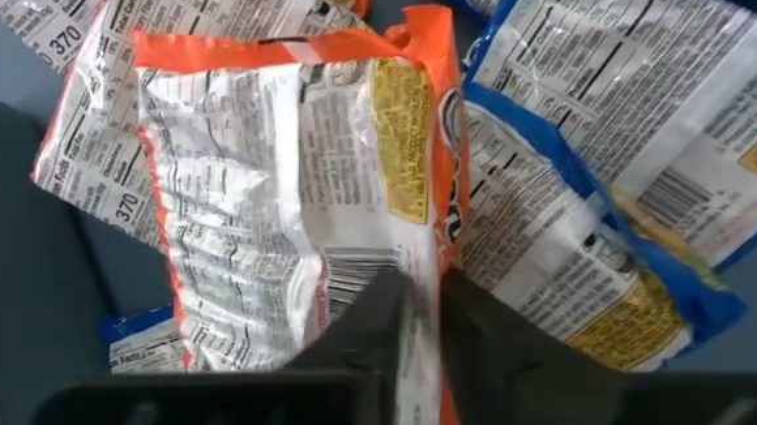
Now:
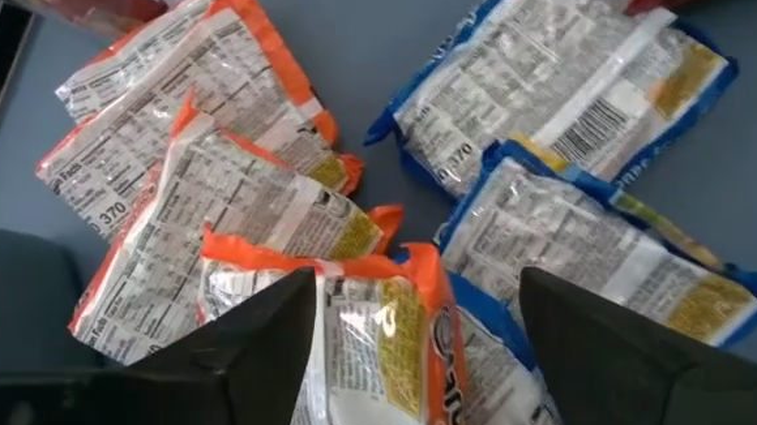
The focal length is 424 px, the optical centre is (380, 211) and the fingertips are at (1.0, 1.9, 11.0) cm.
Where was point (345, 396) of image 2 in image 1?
[334, 213]
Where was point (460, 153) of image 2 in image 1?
out of view
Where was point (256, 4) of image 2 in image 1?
out of view
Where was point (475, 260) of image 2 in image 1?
[519, 75]
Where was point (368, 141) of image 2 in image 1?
out of view
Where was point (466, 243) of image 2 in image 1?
[507, 54]
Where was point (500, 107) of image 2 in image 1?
out of view
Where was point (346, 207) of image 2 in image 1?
[351, 21]
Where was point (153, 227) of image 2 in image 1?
[107, 40]
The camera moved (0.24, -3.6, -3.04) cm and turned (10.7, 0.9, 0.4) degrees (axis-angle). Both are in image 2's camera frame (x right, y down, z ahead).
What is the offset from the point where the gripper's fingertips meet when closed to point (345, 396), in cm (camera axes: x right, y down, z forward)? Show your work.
Same point in image 1: (334, 213)
Lens distortion: small
With the camera's turn undone = (334, 213) rotated by (-10.7, -0.9, -0.4) degrees = (327, 294)
Disparity in y = 294 - 396 = -102 px
Pixels from centre = 294 - 211 = 83 px
Depth = (focal length * move down - pixels from centre * move ahead) / disparity = (424 * (-3.6) - 83 * (-3.04)) / (-102) = (-1526.4 - (-252.32)) / (-102) = -1274.08 / (-102) = 12.5 cm
Right of the camera = (x - centre x) * depth / focal length = (345 - 380) * 12.5 / 424 = -1.0 cm
Down from the camera = (y - centre y) * depth / focal length = (396 - 211) * 12.5 / 424 = 5.5 cm
From the fingertips = (right, down, depth) - fingertips = (-1.0, 5.5, 12.5) - (1.0, 1.9, 11.0) = (-2.0, 3.6, 1.5) cm
Between the fingers? no
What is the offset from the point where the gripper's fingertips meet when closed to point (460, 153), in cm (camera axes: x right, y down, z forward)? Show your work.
Same point in image 1: out of view, so can't triangulate
Depth by eye ~ 18.8 cm
Right of the camera = (x - centre x) * depth / focal length = (460 - 380) * 18.8 / 424 = 3.5 cm
Down from the camera = (y - centre y) * depth / focal length = (153 - 211) * 18.8 / 424 = -2.6 cm
From the fingertips = (right, down, depth) - fingertips = (3.5, -2.6, 18.8) - (1.0, 1.9, 11.0) = (2.5, -4.5, 7.8) cm
Between the fingers? no
